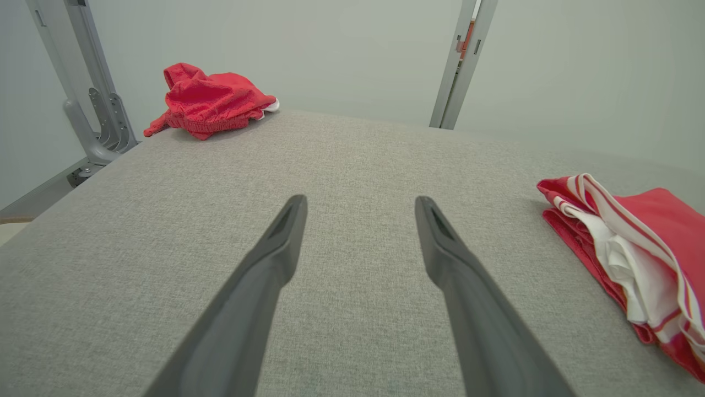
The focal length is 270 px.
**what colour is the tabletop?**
Light grey

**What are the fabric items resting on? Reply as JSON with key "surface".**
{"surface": "table"}

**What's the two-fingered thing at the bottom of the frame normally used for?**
It's a gripper, used for grasping and picking up objects.

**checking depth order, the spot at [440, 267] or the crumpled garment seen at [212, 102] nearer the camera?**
spot at [440, 267]

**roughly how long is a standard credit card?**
A standard credit card is about 8.6 cm long.

